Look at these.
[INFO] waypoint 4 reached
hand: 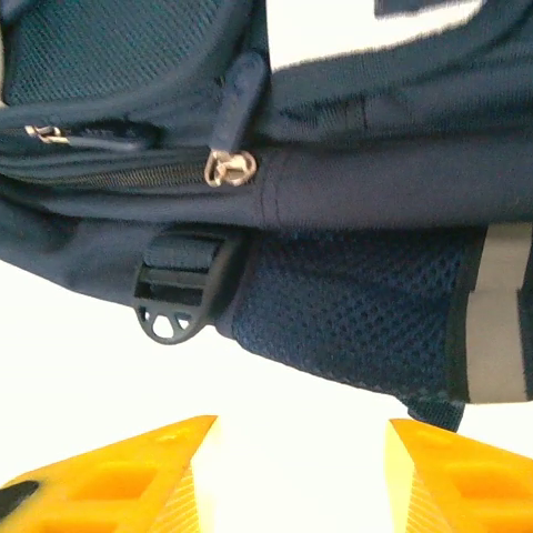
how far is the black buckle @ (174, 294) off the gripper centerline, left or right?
40 millimeters to the left.

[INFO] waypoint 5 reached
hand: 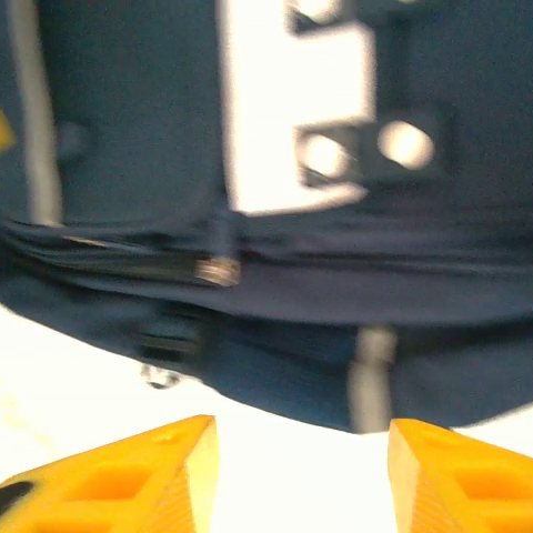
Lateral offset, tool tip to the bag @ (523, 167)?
77 millimeters to the right.

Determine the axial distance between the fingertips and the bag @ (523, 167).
Roughly 85 millimeters.

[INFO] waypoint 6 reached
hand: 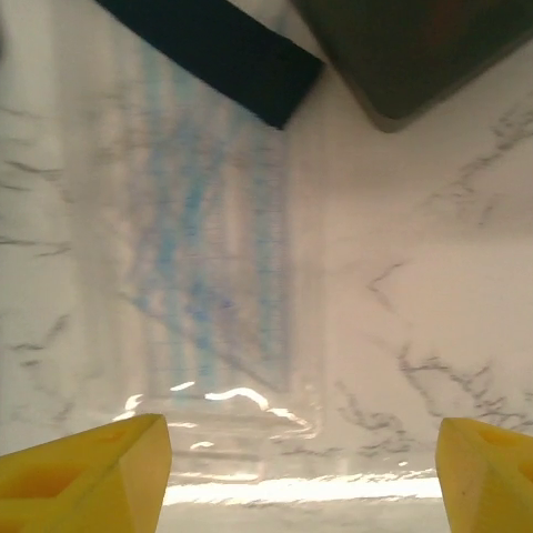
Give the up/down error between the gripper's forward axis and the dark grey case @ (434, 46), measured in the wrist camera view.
75 millimeters up.

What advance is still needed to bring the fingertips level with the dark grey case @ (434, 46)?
Roughly 52 millimeters.

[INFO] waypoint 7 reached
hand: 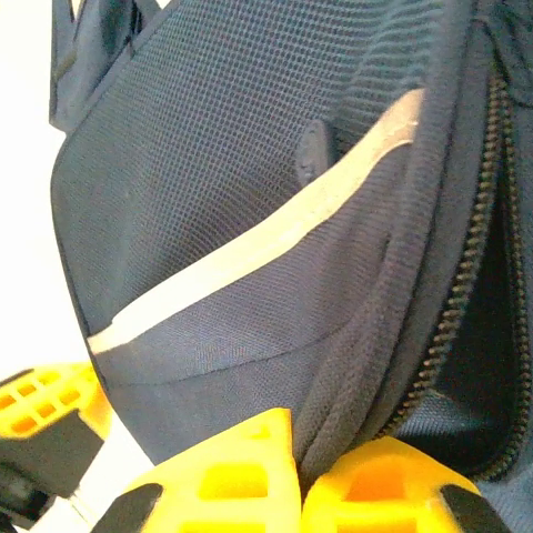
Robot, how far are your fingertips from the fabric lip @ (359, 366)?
Roughly 30 millimeters.

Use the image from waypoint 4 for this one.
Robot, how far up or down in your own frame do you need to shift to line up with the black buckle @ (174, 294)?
6 millimeters up.

